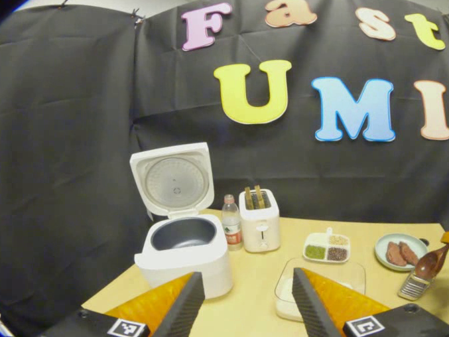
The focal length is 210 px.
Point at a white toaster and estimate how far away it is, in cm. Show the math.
Pixel: (261, 219)
Endpoints: (241, 222), (278, 218)
Apparent span = √((278 − 241)² + (222 − 218)²) = 37 px
Actual span ≈ 12.3 cm
Distance from the camera = focal length × actual span ÷ apparent span = 210 × 12.3 ÷ 37 = 69.8 cm
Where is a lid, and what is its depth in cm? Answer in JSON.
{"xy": [173, 173], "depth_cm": 65.0}
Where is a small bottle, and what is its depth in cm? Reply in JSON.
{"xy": [232, 225], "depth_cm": 72.6}
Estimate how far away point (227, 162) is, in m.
1.028
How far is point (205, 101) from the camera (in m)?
0.961
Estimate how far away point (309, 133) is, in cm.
87.8
